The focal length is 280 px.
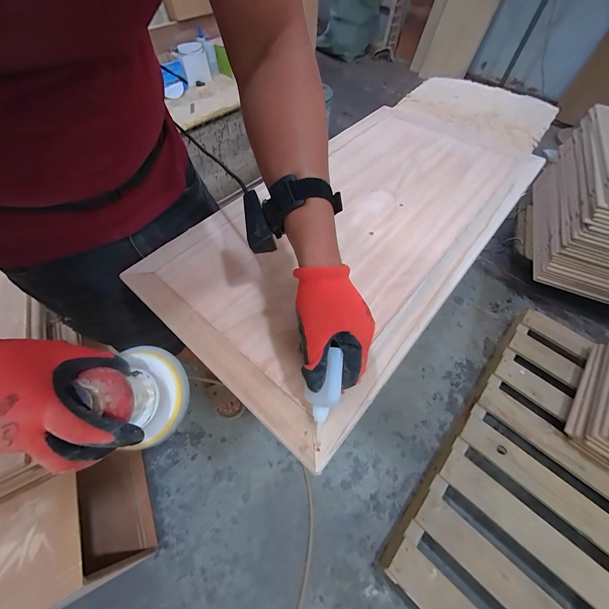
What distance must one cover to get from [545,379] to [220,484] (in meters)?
1.189

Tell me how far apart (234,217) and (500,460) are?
105.7 centimetres

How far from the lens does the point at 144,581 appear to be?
796 millimetres

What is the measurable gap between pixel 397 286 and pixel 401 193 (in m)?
0.224

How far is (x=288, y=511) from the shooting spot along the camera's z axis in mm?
872

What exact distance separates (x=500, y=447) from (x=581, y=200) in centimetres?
93.5

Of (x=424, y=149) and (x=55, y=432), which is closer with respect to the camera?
(x=55, y=432)

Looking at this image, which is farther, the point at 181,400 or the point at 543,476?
the point at 543,476

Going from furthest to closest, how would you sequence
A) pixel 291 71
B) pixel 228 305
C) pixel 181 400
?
pixel 228 305
pixel 181 400
pixel 291 71

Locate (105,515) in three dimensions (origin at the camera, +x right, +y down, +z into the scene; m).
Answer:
(-0.595, 0.632, 0.834)

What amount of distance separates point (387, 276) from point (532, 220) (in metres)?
1.414

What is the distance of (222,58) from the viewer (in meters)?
1.426

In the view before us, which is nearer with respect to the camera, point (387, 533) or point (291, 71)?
point (291, 71)

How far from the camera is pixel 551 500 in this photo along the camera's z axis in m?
0.821

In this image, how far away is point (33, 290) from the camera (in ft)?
1.381

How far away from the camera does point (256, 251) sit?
1.071 feet

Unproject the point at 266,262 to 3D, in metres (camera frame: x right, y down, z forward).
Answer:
(-0.059, -0.066, 0.438)

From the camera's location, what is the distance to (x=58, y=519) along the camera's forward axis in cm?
58.8

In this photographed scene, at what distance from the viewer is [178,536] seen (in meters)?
0.837

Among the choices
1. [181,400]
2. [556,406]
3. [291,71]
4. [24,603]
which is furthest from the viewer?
[556,406]

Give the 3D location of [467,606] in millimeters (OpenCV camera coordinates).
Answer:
(402, 747, 688)

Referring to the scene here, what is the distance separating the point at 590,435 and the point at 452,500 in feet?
1.462

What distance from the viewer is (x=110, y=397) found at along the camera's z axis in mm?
263
